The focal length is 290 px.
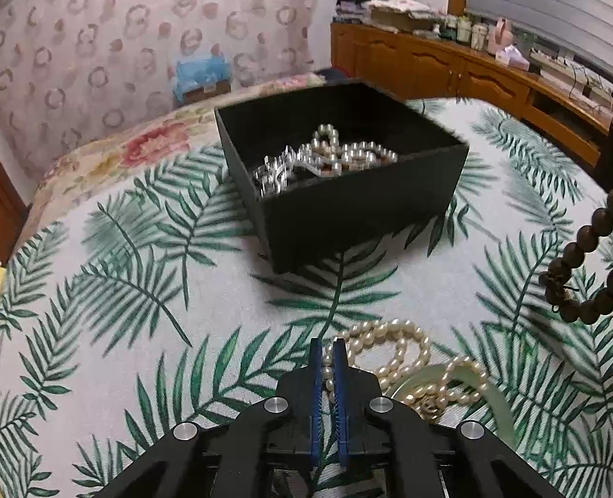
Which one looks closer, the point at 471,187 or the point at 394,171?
the point at 394,171

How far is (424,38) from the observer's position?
1.18 meters

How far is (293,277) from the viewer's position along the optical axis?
0.16m

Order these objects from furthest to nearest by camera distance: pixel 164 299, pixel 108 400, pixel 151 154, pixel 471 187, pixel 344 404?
pixel 151 154 > pixel 471 187 > pixel 164 299 > pixel 108 400 > pixel 344 404

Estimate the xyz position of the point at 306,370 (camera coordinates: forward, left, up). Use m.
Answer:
(0.097, 0.000, -0.043)

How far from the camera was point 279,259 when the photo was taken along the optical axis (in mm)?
153

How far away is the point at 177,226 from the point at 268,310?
100mm

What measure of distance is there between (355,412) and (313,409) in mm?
13

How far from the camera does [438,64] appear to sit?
3.834ft

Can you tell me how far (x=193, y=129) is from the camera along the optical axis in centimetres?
95.7

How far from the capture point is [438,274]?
15.8cm

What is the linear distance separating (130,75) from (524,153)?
2.02 metres

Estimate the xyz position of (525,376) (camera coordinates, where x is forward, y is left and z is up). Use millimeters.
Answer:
(112, -116, -66)

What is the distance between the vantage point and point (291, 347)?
0.14 metres

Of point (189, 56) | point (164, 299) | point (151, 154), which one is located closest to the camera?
point (164, 299)

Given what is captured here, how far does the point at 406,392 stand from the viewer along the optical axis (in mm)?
109

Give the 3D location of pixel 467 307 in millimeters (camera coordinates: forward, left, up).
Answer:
(143, -89, -32)

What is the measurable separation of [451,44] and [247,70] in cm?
130.4

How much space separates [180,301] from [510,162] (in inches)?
12.61

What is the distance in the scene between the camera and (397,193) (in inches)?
6.02

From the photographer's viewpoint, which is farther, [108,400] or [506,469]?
[108,400]

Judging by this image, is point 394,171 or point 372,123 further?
point 372,123

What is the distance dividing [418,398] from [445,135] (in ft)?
0.51
